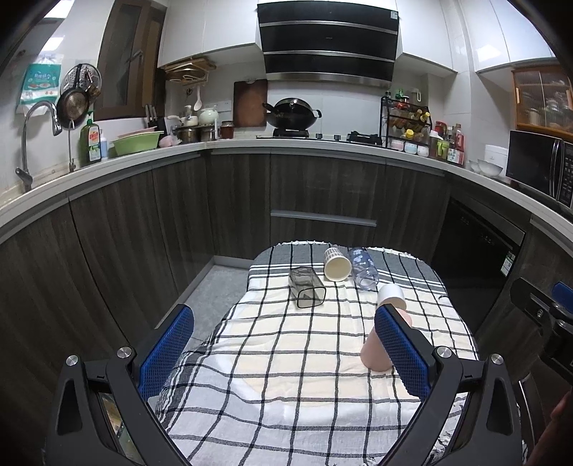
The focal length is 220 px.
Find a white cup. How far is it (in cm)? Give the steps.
Position in the image: (337, 264)
Edges: (324, 264), (351, 264)
Size in the image = 351 - 324 = 27 px
Physical size ~ 7.2 cm
Distance = focal length * physical size / size in the image = 220 * 7.2 / 27 = 58.7 cm
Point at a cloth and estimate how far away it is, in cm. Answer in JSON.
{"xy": [279, 387], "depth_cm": 30.8}
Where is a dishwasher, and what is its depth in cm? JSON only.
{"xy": [464, 238], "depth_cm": 78.6}
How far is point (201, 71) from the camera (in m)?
1.185
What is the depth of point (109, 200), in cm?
54.5
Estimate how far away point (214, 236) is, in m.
1.362
